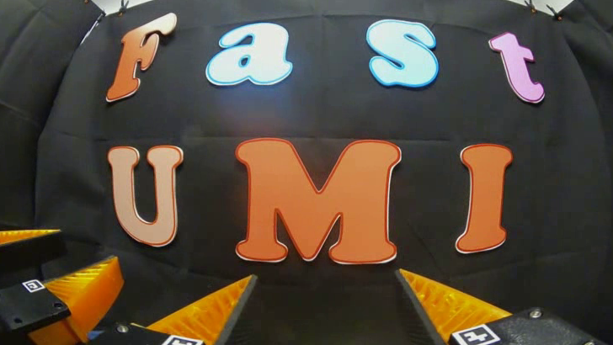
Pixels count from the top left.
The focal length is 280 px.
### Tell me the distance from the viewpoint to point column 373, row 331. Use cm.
Roughly 56.3 cm.

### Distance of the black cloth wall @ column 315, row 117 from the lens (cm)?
Roughly 58.5 cm.

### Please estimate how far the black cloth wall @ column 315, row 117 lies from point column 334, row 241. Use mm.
Roughly 305 mm.

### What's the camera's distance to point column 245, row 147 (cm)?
Roughly 58.1 cm.

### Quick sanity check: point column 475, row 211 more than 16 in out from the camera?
Yes.

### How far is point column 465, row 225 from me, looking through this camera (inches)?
Roughly 21.5 in.

